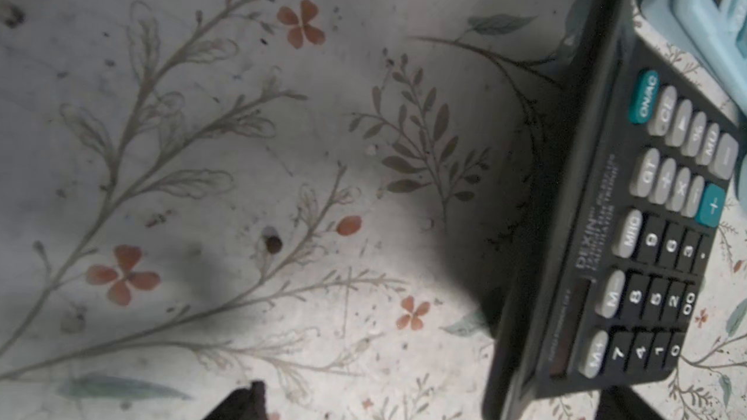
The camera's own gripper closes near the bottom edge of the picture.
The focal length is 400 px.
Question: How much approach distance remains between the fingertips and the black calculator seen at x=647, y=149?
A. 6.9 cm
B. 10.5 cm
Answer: A

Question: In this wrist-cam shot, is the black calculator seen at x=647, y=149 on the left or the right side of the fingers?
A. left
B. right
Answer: B

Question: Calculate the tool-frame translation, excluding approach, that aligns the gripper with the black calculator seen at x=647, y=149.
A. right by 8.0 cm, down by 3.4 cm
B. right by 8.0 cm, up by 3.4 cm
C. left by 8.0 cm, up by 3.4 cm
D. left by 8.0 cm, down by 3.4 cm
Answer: B

